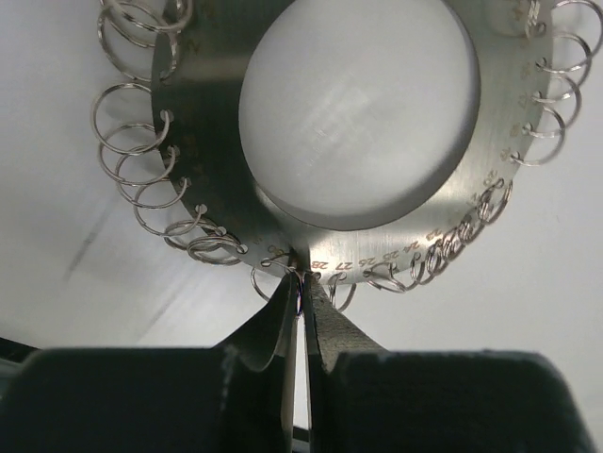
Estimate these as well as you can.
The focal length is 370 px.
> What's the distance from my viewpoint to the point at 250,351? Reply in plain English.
Looking through the camera, the point at 250,351 is about 0.070 m away.
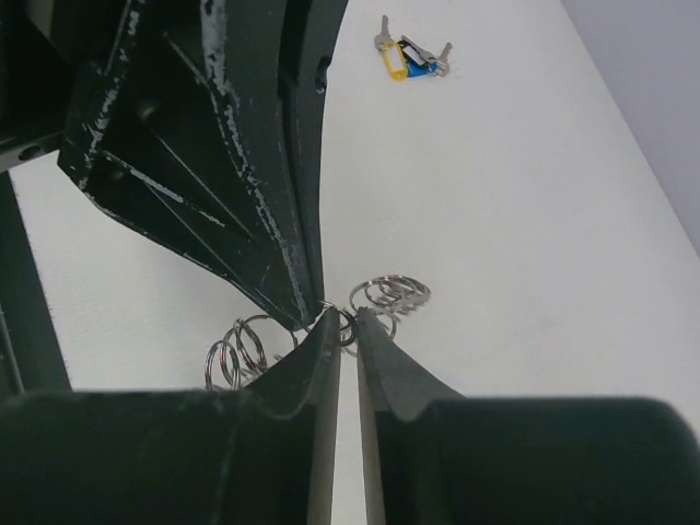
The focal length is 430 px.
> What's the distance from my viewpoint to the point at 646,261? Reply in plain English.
Looking through the camera, the point at 646,261 is about 0.525 m away.
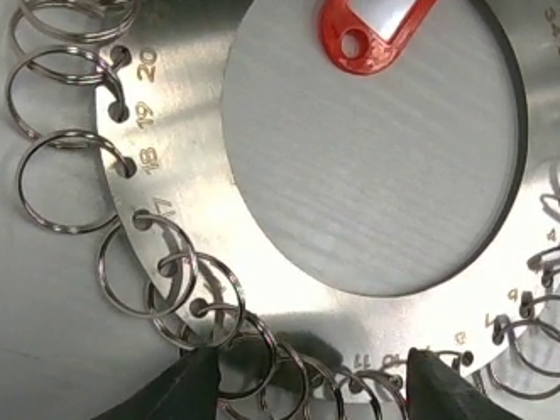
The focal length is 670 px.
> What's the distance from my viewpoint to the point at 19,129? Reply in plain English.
Looking through the camera, the point at 19,129 is about 0.139 m away.
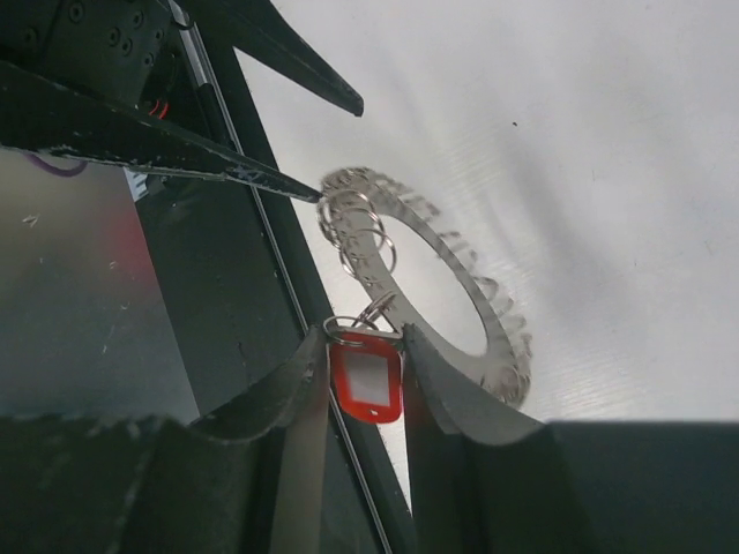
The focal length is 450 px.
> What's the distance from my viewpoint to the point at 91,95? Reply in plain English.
Looking through the camera, the point at 91,95 is about 0.114 m away.
